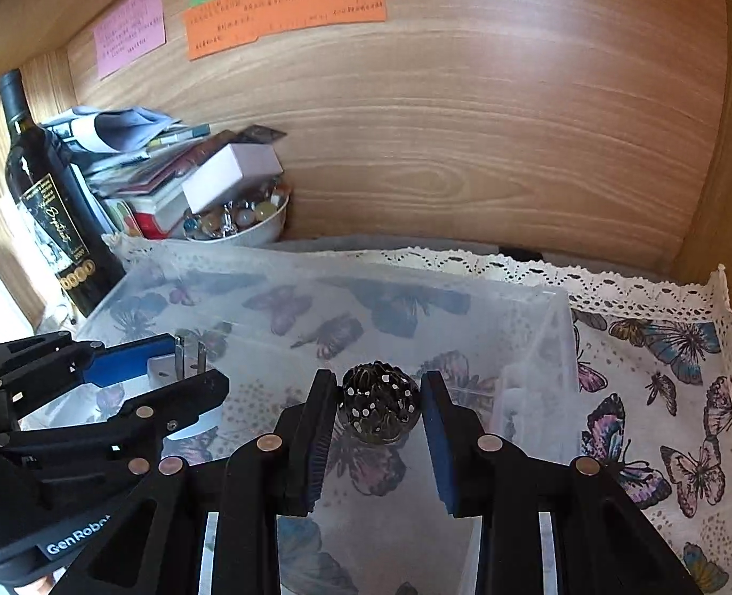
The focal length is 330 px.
distance from camera to pixel (115, 304): 25.4 cm
pixel (650, 298) to pixel (119, 143) straight line: 49.7 cm
distance camera to pixel (269, 258): 27.1 cm
